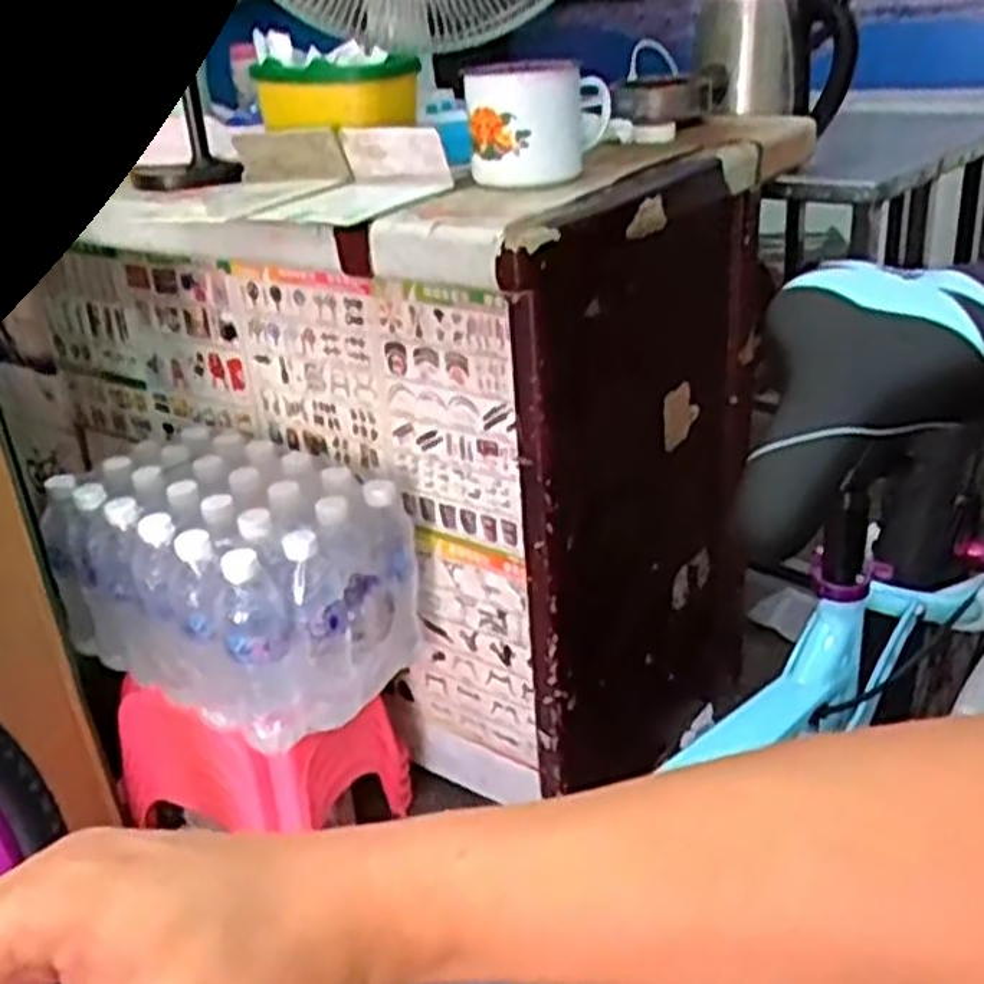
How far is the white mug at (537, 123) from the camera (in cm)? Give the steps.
Edge pixels: (466, 114), (611, 114)
True span ≈ 12.5 cm
Span in pixels = 611 - 466 = 145 px
Focal length ≈ 1000 px
Depth = focal length · true span / span in pixels = 1000 · 12.5 / 145 = 86.2 cm
